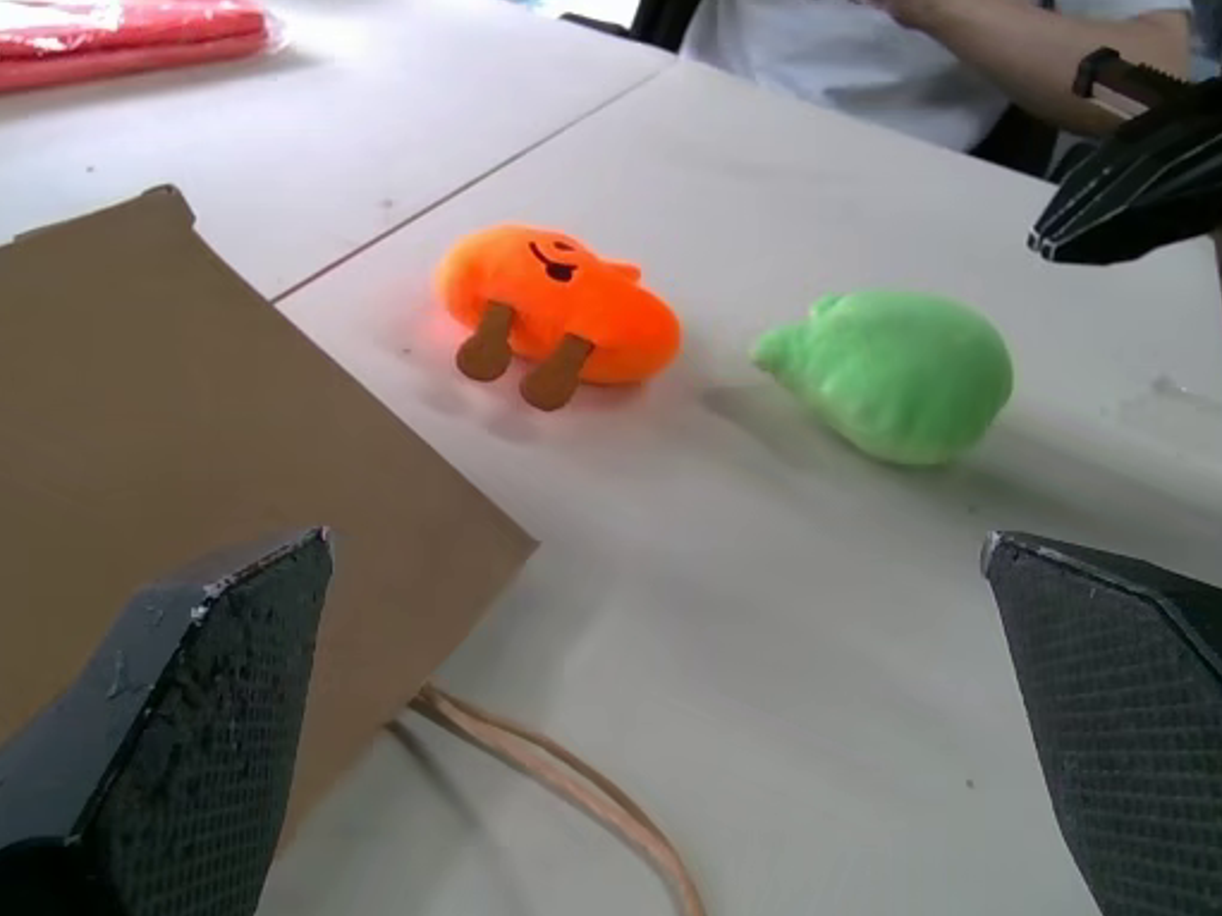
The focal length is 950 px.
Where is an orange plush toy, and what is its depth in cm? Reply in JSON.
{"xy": [567, 309], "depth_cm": 33.9}
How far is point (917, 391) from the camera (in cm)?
34.2
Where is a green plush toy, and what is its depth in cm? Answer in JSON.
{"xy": [907, 371], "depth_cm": 34.3}
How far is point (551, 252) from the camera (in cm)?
34.8
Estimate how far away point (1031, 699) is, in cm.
9.2
